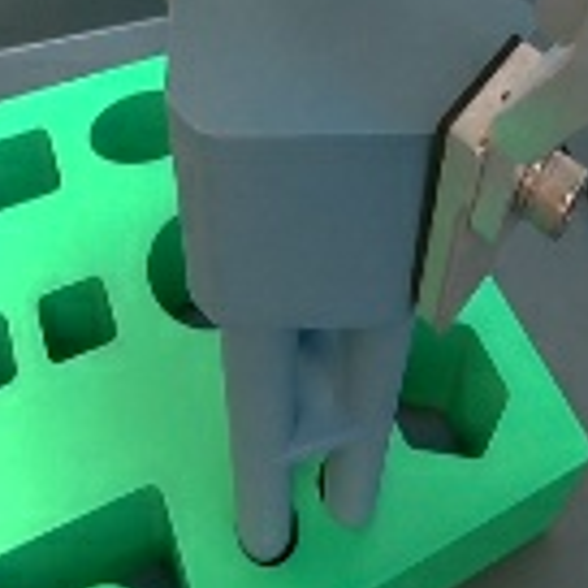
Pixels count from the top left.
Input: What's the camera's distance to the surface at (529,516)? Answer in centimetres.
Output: 26.0 centimetres
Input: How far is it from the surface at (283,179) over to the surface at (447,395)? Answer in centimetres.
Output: 21.1 centimetres
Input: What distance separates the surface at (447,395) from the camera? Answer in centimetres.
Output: 30.8 centimetres
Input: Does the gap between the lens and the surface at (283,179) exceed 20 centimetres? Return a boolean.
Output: false
